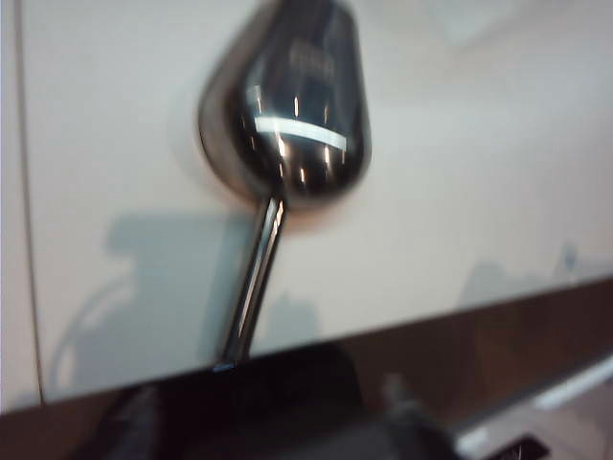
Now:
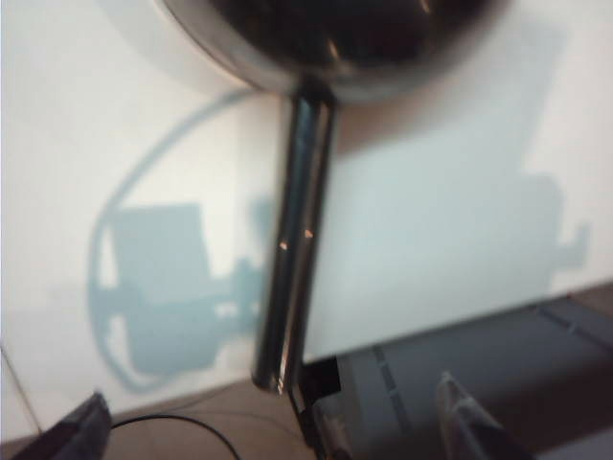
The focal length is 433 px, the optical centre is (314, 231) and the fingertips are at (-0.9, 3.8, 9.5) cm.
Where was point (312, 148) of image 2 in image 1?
[274, 225]
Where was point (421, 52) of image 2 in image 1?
[328, 187]
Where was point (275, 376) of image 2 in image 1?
[234, 348]
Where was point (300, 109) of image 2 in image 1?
[269, 206]
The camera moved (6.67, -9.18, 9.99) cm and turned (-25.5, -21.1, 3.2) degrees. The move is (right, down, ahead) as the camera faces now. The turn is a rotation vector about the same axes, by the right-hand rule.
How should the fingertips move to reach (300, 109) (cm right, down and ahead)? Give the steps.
Match in image 1: (269, 206)
Lens distortion: small
Corrected for the turn = (269, 206) rotated by (25.5, 21.1, -3.2) degrees = (432, -16)
Disparity in x = 432 - 300 = 132 px
Pixels from centre = 432 - 314 = 118 px
Depth = (focal length · move right - pixels from centre · move ahead) / disparity = (433 · 6.67 - 118 · 9.99) / 132 = (2888.11 - 1178.82) / 132 = 1709.29 / 132 = 12.9 cm
Right of the camera = (x - centre x) · depth / focal length = (300 - 314) · 12.9 / 433 = -0.4 cm
Down from the camera = (y - centre y) · depth / focal length = (109 - 231) · 12.9 / 433 = -3.6 cm
Offset = (right, down, depth) - fingertips = (-0.4, -3.6, 12.9) - (-0.9, 3.8, 9.5) = (0.5, -7.4, 3.4) cm
Between the fingers? no
